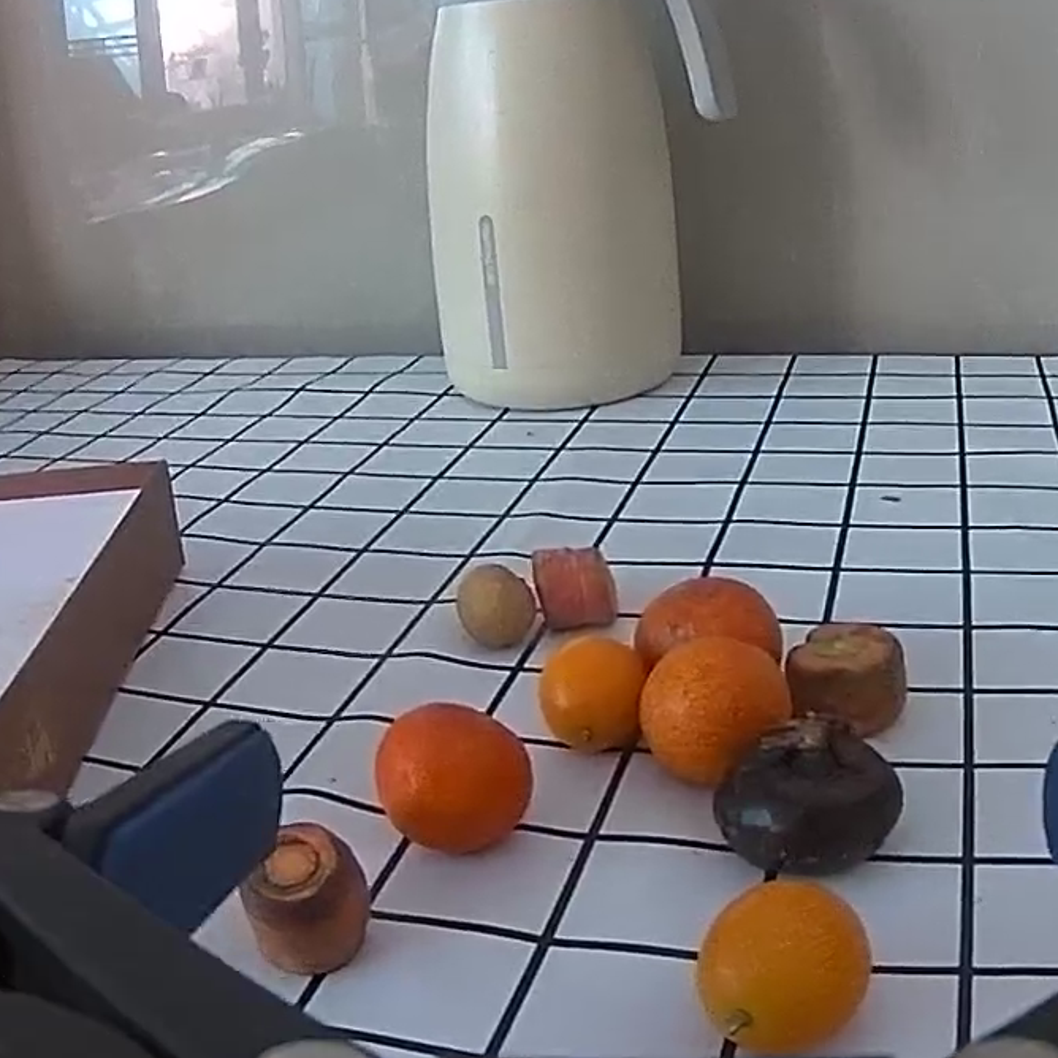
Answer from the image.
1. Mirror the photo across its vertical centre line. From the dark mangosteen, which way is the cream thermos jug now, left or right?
right
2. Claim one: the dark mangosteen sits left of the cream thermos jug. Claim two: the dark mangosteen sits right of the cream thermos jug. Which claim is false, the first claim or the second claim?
the first claim
